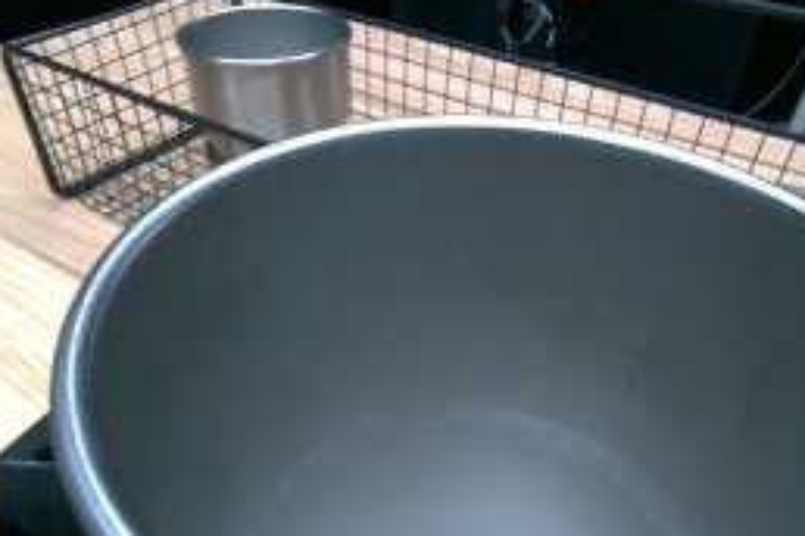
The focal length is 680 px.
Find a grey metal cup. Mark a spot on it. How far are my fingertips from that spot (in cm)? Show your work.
Where the fingertips would meet: at (486, 378), depth ≈ 11.2 cm
Grey metal cup: at (276, 67), depth ≈ 28.0 cm
Ahead = object depth − fingertip depth = 28.0 − 11.2 = 16.8 cm
Right of the fingertips ≈ -7.4 cm
Down from the fingertips ≈ -11.9 cm
Total distance = √(ahead² + right² + down²) = √(16.8² + (-7.4)² + (-11.9)²) = 21.9 cm
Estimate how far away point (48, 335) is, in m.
0.277
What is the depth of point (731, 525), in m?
0.098
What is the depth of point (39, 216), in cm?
33.9
